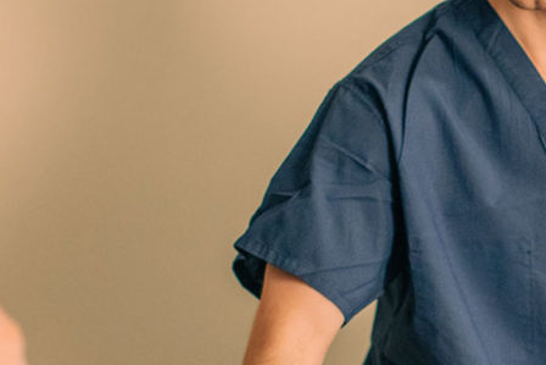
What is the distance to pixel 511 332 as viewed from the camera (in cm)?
138

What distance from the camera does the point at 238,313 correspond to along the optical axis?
1847mm

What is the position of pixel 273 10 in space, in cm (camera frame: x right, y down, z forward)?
(0, -26, 183)

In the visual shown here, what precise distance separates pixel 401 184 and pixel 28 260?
63cm

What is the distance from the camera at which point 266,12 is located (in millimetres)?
1831

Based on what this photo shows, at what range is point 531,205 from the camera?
139cm

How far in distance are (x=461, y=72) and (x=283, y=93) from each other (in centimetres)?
46

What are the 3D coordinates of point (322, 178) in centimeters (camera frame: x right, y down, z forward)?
(5, 0, 134)

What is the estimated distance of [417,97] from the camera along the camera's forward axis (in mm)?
1391

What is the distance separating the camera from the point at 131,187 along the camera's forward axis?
179 centimetres

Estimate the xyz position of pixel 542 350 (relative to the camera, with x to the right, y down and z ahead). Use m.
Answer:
(0.31, 0.19, 1.38)

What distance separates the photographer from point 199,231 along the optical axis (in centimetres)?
182

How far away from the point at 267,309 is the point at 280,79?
23.3 inches

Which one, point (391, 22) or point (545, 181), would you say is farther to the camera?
point (391, 22)

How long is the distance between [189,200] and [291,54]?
27 centimetres

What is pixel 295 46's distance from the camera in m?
1.85

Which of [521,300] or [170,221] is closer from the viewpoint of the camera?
[521,300]

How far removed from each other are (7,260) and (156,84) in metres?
0.32

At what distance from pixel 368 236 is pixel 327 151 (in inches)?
4.0

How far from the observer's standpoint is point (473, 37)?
1453 mm
